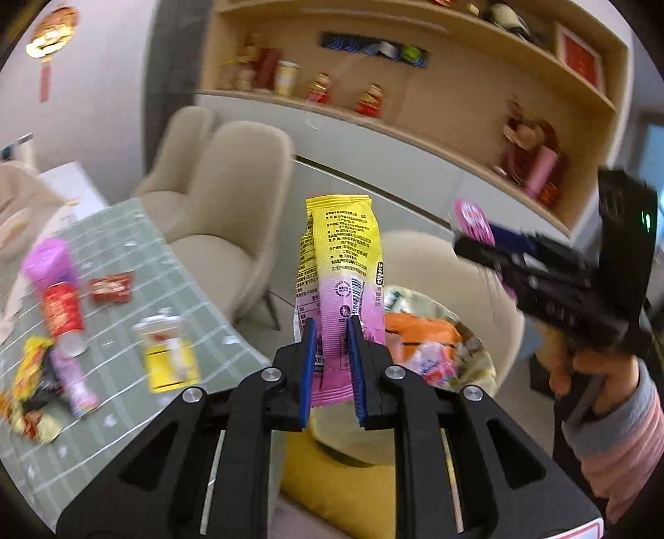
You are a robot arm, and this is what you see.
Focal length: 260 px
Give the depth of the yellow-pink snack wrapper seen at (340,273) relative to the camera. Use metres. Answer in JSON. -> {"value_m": 0.134}
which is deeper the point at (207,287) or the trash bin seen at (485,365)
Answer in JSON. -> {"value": "point at (207,287)"}
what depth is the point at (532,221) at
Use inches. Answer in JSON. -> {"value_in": 22.7}
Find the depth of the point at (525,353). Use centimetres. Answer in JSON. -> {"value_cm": 117.8}
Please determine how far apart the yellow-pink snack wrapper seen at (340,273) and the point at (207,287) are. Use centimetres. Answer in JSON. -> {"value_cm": 75.6}
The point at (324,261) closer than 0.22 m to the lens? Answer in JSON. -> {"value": true}
